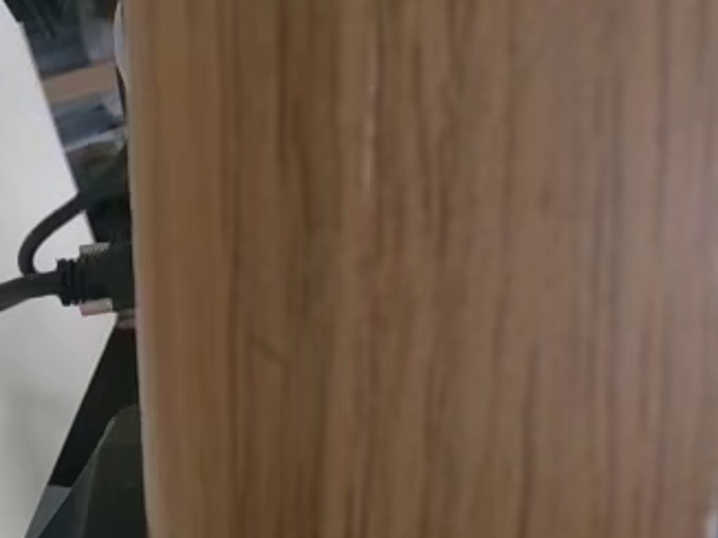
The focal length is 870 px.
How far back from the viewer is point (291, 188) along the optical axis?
0.06m

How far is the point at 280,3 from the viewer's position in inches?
2.10

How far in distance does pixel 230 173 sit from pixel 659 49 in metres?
0.03

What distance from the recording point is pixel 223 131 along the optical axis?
55mm

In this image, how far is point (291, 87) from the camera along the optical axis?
0.178 feet

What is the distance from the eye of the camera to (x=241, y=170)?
0.180 feet

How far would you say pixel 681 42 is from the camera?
0.06 m

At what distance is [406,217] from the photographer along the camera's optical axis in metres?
0.06

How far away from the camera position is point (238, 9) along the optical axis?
0.05m

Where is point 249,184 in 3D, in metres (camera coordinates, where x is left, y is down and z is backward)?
(0.007, -0.005, -0.055)

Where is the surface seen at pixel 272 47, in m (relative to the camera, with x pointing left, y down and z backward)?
(0.005, -0.013, -0.054)

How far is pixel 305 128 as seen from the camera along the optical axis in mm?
55

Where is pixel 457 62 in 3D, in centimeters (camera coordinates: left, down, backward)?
(-0.6, -1.2, -5.5)
